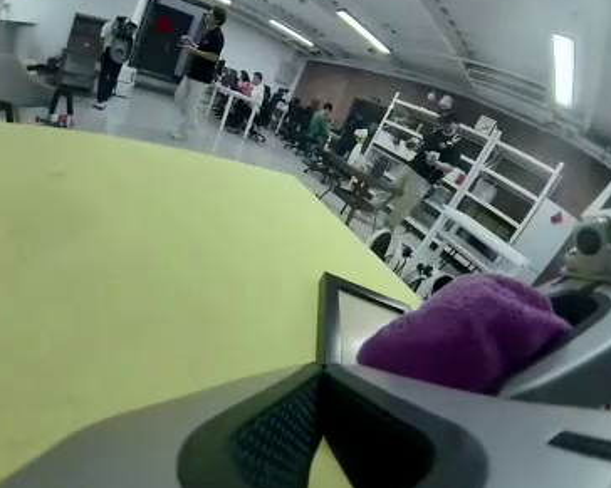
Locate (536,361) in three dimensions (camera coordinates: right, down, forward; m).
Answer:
(0.100, 0.052, 0.080)

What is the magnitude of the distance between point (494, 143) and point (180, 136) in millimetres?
4404

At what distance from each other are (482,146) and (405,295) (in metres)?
4.43

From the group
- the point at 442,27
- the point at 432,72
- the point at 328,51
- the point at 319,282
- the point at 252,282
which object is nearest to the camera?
the point at 252,282

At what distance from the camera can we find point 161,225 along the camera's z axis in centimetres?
23.5

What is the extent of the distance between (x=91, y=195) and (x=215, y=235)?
0.14 m

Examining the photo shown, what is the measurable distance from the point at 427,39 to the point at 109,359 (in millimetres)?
4846

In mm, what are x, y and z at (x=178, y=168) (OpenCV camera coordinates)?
(-196, -116, 358)

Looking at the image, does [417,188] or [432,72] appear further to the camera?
[432,72]

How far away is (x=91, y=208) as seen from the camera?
0.20 metres

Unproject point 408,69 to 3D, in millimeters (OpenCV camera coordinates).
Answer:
(2056, -3512, 4232)

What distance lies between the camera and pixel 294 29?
457.7cm

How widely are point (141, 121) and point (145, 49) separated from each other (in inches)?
183.95

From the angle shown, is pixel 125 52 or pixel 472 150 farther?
pixel 472 150

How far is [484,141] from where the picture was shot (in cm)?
320.5

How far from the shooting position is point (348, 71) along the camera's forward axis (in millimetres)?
5117

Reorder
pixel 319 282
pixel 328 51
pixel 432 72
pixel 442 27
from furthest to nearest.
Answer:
pixel 328 51 > pixel 432 72 > pixel 442 27 > pixel 319 282

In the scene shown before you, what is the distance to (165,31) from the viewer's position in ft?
16.77

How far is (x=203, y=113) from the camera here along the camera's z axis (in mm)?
5147

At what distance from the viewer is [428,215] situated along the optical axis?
13.130 feet

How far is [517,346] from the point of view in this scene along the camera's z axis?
0.280 feet

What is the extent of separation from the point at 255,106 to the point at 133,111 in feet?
6.90

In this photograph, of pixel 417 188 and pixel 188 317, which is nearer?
pixel 188 317
